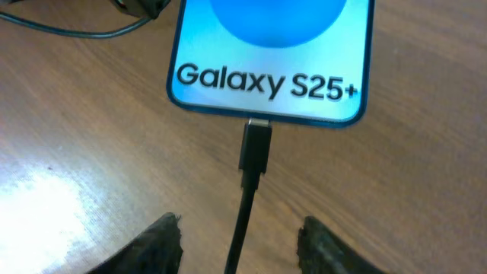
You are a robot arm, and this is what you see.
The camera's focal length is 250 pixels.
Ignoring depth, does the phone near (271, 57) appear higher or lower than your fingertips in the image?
higher
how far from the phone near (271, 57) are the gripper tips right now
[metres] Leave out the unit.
0.065
